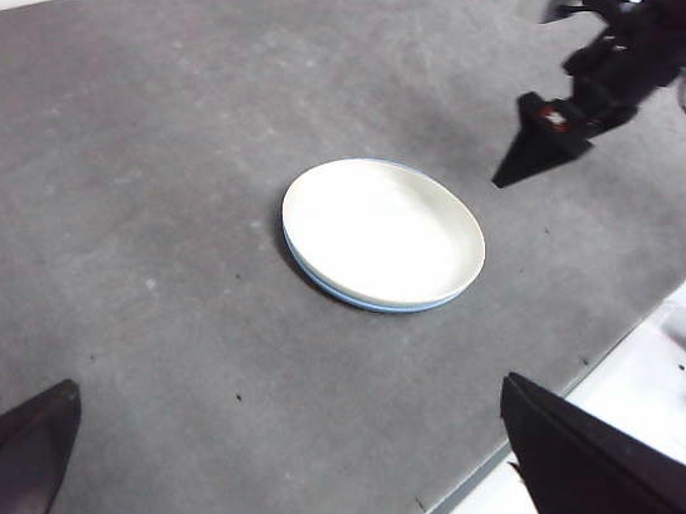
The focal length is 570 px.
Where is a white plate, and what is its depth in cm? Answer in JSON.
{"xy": [375, 230], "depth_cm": 58.4}
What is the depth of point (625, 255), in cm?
62.1
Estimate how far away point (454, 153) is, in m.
0.693
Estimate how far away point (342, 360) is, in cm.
49.4
